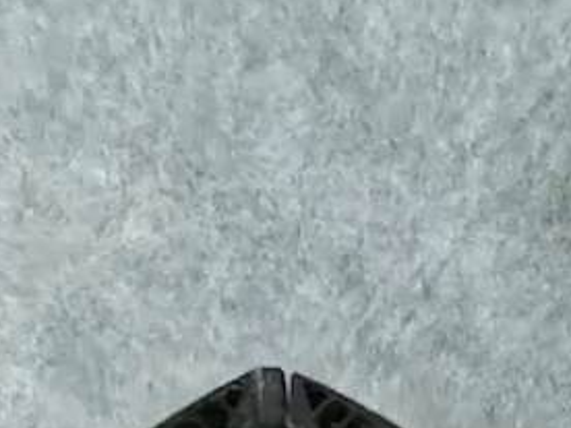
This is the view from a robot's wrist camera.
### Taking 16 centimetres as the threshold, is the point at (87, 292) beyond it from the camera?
yes

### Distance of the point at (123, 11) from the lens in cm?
24.9 centimetres

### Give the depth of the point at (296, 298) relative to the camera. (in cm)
25.9 centimetres

